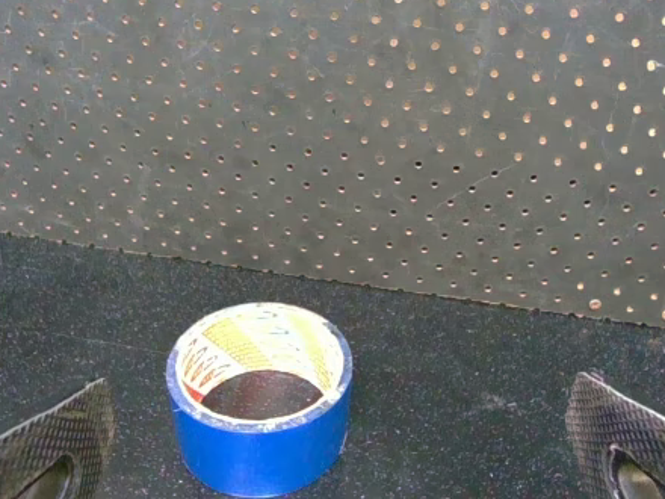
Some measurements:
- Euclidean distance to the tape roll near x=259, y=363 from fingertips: 0.208 metres
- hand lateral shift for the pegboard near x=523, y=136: right 0.114 metres
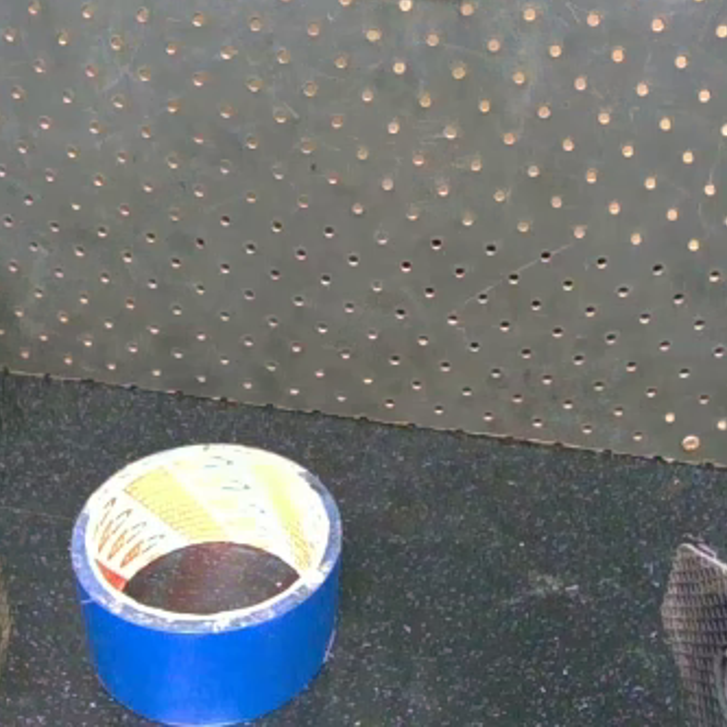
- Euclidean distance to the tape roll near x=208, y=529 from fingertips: 0.207 metres
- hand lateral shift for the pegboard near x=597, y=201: right 0.112 metres
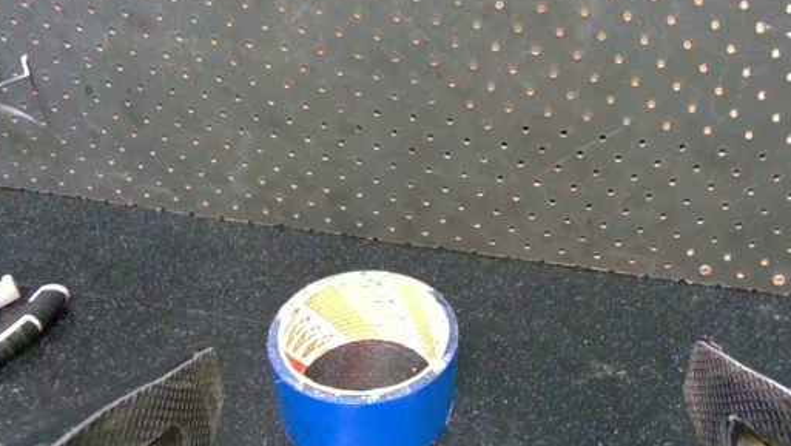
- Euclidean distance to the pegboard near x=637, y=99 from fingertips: 0.268 metres
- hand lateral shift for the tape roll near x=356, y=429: left 0.044 metres
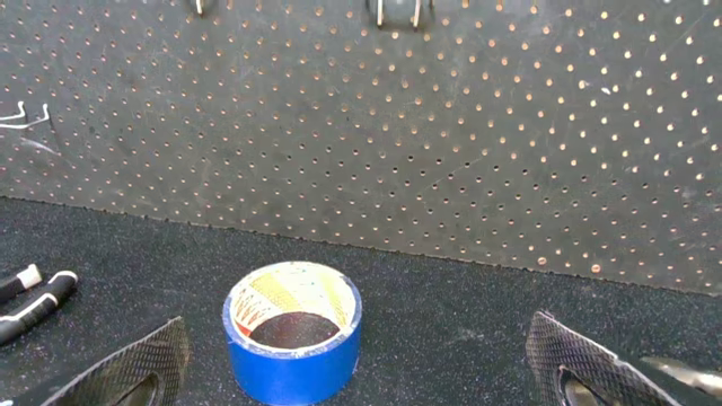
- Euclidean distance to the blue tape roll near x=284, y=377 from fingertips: 0.143 metres
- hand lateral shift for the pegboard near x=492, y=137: right 0.112 metres
